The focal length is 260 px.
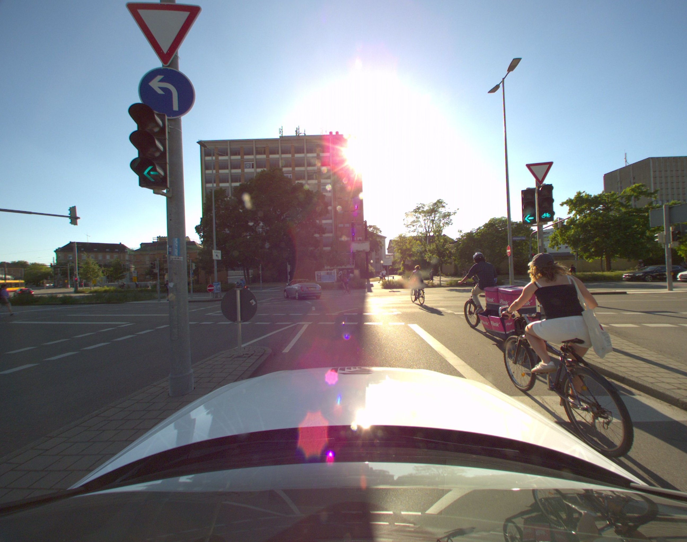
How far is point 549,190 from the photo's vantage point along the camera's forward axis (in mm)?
5592

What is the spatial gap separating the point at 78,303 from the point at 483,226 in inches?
1759

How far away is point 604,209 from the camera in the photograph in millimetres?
35828

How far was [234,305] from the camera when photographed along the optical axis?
173 inches

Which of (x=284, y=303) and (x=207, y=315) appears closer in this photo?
(x=207, y=315)

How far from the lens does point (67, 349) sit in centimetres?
596

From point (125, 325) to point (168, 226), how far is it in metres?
8.35

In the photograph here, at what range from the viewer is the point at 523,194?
5.97 m

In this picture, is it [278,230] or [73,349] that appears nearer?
[73,349]

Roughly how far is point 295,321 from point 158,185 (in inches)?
226

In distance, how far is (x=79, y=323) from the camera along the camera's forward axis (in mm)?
9847

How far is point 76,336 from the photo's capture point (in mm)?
7425

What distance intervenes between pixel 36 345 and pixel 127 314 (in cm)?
670

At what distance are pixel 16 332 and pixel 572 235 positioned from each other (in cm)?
5117

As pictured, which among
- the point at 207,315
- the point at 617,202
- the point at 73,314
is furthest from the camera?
the point at 617,202

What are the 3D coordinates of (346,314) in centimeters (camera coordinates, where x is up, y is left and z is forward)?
(-158, 8, 912)

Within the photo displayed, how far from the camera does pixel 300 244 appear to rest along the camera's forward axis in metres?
42.7

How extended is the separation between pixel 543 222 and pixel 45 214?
23.2 m

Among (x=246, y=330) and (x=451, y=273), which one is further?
(x=451, y=273)

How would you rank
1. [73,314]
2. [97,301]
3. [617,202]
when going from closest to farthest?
[73,314] < [97,301] < [617,202]

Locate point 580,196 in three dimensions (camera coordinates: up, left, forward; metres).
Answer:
(9.71, -31.27, 34.61)

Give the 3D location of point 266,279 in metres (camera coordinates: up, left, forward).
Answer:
(-2.12, 17.65, 55.64)

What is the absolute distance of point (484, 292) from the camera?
18.7ft
